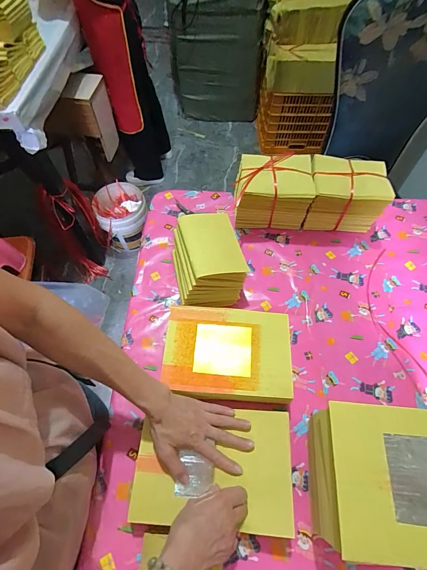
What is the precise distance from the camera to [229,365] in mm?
529

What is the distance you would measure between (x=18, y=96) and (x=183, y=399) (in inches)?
39.98

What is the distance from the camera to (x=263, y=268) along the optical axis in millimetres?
686

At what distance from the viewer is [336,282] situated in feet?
2.212

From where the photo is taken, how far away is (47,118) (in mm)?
1256

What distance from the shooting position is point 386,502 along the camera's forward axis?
342mm

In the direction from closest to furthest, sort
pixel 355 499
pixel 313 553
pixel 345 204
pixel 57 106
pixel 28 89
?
pixel 355 499 → pixel 313 553 → pixel 345 204 → pixel 28 89 → pixel 57 106

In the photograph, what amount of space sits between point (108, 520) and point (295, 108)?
186.1 centimetres

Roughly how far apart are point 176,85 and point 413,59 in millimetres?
1588

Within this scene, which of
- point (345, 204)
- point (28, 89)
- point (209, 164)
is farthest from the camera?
point (209, 164)

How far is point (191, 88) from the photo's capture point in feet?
6.274

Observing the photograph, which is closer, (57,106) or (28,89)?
(28,89)

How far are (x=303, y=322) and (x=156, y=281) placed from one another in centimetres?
33.5

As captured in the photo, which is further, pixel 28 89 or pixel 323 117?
pixel 323 117

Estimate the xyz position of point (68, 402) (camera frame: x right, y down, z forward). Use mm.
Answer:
(-214, 172, 436)

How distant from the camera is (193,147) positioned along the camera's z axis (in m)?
1.945

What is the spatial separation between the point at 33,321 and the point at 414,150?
143.1 centimetres

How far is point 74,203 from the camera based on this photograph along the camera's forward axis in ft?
4.204

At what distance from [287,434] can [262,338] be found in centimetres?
16.1

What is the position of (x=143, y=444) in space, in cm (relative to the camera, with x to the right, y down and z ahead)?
(-11.2, 25.3, 47.1)

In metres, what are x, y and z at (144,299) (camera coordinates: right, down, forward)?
(-0.153, 0.033, 0.653)

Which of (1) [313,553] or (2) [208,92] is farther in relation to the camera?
(2) [208,92]

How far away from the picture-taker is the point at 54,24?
1158 mm
